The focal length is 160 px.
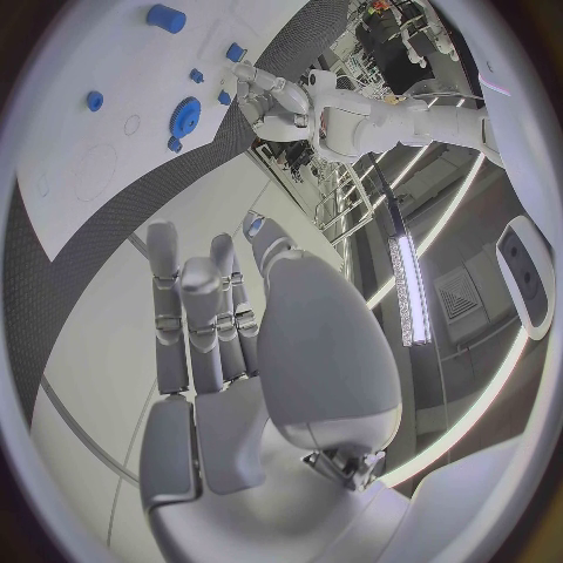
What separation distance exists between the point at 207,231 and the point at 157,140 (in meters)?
1.14

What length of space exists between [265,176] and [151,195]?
1.31 m

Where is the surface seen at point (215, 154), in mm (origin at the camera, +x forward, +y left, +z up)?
(455, 205, 347)

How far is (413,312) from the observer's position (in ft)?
1.58

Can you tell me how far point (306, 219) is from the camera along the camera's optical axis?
1.63 metres

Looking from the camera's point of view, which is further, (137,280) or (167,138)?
(137,280)

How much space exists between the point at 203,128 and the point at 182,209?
0.95 m

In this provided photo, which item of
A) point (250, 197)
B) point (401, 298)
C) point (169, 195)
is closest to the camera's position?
point (169, 195)

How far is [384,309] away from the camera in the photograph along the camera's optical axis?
2.47 m

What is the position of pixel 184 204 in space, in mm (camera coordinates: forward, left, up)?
(1049, 693, 470)

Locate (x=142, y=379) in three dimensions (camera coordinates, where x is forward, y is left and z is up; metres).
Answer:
(0.922, 1.067, -0.629)

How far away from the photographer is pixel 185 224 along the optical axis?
1.08 meters

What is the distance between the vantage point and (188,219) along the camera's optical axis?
108.5 cm

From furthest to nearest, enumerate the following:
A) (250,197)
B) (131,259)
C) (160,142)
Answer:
(250,197)
(131,259)
(160,142)

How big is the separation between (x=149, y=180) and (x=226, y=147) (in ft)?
1.13

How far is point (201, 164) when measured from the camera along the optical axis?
424 millimetres

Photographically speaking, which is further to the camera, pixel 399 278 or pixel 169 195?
pixel 399 278

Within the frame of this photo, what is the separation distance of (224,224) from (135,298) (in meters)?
0.89

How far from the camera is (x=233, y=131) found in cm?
43.0

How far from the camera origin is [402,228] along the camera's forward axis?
560 mm

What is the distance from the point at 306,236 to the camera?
1706 millimetres

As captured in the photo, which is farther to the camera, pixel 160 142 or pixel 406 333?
pixel 406 333

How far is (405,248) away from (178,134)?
810 millimetres
